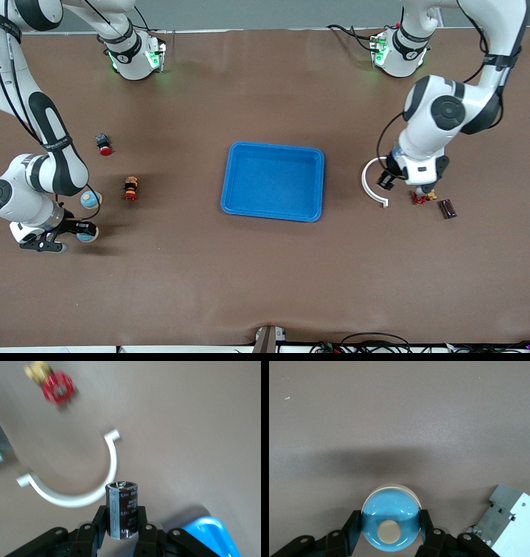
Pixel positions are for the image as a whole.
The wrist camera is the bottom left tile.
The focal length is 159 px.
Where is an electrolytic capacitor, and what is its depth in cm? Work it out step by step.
Pixel: (122, 504)
Opposite edges: (121, 481), (121, 539)
Span in pixels = 539 - 481 = 58 px
Physical span ≈ 5.0 cm
Depth = focal length · physical span / span in pixels = 159 · 5.0 / 58 = 13.7 cm
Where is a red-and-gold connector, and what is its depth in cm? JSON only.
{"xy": [55, 383], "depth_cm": 23.5}
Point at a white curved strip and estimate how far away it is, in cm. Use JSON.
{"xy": [77, 498], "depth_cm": 30.1}
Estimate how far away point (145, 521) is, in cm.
13.1
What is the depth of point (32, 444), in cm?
29.0
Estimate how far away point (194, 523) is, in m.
0.297
